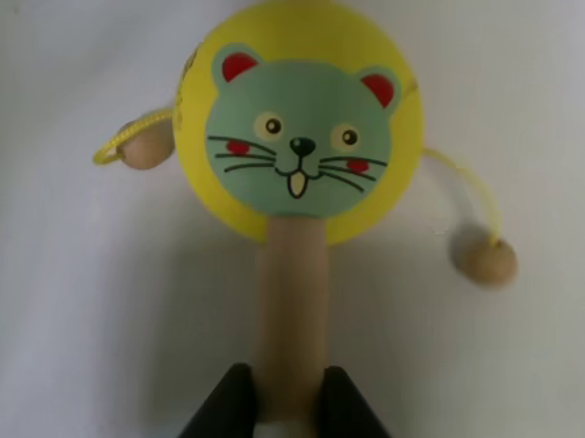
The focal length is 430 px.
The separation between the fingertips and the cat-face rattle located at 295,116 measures 57 mm.
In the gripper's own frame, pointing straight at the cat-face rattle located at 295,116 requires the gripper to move up.
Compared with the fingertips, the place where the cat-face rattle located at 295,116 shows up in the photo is higher.
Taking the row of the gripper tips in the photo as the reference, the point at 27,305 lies above it.
